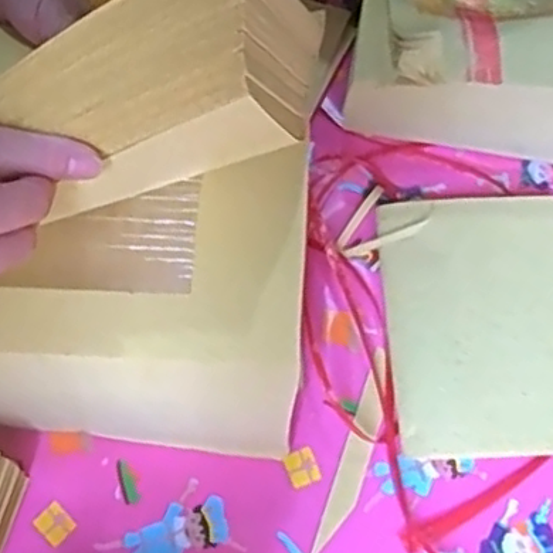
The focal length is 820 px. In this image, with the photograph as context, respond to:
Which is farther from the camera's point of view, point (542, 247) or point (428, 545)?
point (542, 247)

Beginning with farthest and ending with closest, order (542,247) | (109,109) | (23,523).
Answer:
1. (542,247)
2. (23,523)
3. (109,109)

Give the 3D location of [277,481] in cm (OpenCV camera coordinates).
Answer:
(0.0, 11.9, 48.5)

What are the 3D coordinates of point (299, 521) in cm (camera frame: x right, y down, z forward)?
(1.3, 13.9, 47.6)

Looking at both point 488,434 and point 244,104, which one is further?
point 488,434

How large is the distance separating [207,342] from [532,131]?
260mm

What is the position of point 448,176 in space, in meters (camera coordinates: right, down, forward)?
(0.116, -0.068, 0.565)

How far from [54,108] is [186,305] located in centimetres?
12.6

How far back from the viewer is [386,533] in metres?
0.474

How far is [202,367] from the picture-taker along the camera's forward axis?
0.397m

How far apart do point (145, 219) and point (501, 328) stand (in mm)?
224

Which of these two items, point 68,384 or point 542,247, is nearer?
point 68,384

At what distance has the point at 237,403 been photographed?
16.60 inches

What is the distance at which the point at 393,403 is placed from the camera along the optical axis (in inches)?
19.39

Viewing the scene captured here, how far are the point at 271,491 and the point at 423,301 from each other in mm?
145

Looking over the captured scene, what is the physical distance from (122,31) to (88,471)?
0.278 metres

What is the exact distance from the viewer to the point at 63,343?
39.5 centimetres

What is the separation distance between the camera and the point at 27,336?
0.397 m

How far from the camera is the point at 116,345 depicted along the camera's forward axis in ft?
1.291

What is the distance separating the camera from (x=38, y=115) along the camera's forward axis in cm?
31.8

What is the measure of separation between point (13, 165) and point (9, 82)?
0.109 feet

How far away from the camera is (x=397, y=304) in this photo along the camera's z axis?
0.509 meters

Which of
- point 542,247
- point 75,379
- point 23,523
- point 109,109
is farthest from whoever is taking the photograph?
point 542,247
